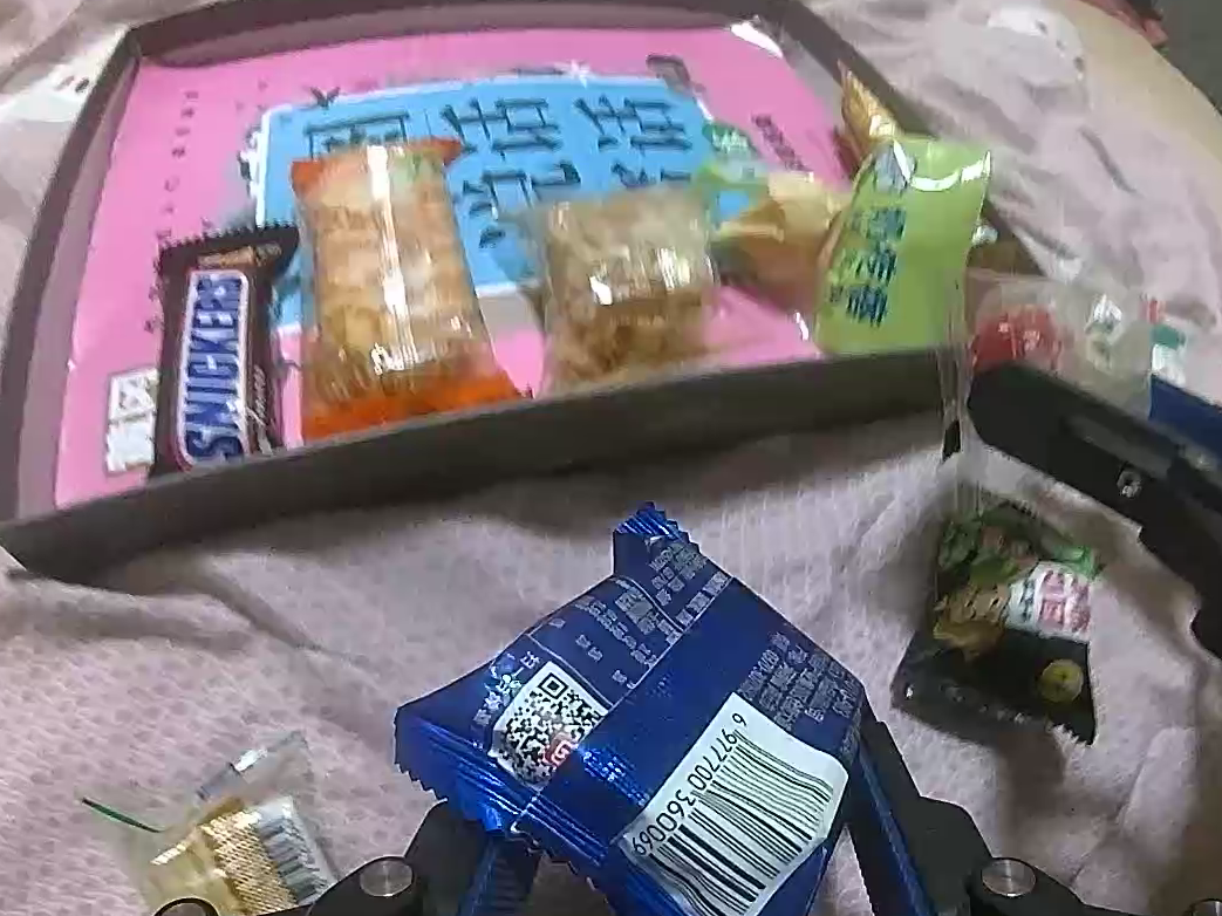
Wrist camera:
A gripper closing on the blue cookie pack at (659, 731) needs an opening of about 5.1 centimetres.
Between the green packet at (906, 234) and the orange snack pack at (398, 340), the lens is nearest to the orange snack pack.
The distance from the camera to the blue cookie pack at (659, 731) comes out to 9.1 centimetres.
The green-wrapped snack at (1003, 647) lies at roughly 15.9 centimetres from the camera.
